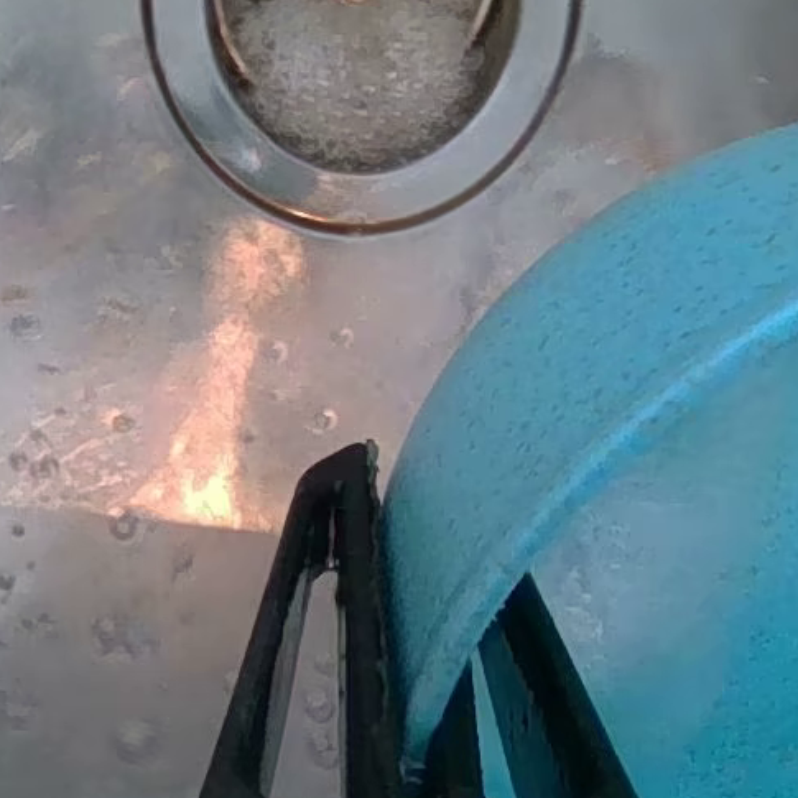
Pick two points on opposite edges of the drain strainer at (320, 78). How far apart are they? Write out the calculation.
True size ≈ 12.1 cm
Endpoints: (162, 78), (555, 78)
Size in the image = 555 - 162 = 393 px
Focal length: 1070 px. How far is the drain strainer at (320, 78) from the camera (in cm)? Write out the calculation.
Distance = focal length × true size / size in the image = 1070 × 12.1 / 393 = 32.9 cm
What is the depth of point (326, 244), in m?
0.330
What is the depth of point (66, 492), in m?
0.338
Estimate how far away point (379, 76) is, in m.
0.315
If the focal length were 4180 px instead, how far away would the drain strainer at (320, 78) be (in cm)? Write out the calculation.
Distance = focal length × true size / size in the image = 4180 × 12.1 / 393 = 128.7 cm
